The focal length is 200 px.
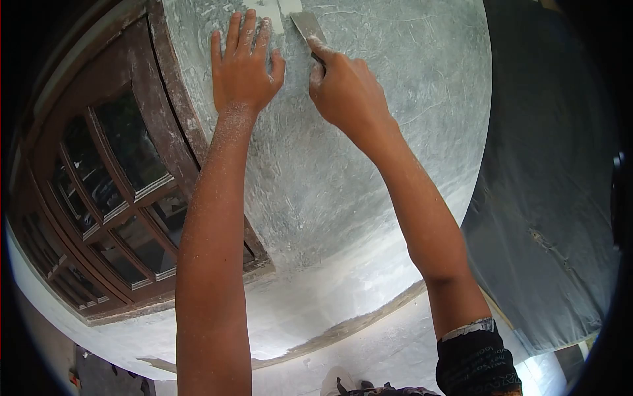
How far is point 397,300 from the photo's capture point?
1.184 m

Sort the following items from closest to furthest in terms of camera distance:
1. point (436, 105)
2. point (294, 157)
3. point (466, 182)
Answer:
point (294, 157) < point (436, 105) < point (466, 182)

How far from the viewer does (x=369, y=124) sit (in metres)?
0.178

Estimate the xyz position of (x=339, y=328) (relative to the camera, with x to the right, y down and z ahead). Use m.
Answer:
(0.144, 0.760, 1.051)

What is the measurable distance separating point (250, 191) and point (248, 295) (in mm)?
346

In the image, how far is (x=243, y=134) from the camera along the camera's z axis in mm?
225

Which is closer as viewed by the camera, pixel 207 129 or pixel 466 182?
pixel 207 129

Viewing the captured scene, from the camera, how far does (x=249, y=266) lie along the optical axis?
1.657ft

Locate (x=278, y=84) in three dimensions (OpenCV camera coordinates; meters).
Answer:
(-0.053, -0.168, 0.248)

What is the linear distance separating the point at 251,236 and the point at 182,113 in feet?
0.998

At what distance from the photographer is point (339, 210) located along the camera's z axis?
469 millimetres

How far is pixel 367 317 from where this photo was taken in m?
1.110

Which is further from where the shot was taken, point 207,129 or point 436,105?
point 436,105

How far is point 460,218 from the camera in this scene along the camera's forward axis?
2.730 feet

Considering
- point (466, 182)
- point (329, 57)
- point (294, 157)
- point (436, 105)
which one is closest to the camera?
point (329, 57)

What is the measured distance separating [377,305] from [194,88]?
124.0 cm

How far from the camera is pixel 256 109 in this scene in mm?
247

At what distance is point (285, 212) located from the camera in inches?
16.25

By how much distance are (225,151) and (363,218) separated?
0.396 metres

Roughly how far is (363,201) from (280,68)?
0.349 m

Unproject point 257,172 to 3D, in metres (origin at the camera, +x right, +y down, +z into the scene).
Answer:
(-0.103, -0.053, 0.342)

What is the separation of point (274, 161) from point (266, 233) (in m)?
0.163

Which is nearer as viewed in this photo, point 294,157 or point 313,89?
point 313,89
